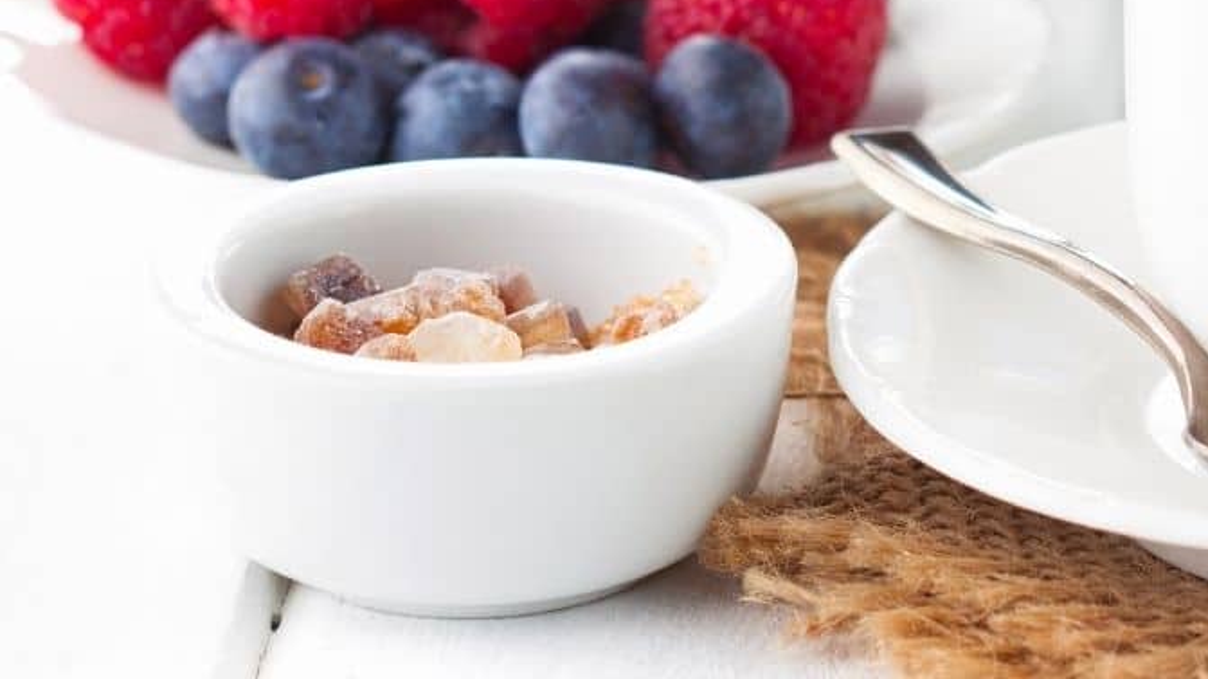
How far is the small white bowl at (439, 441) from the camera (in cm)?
69.5
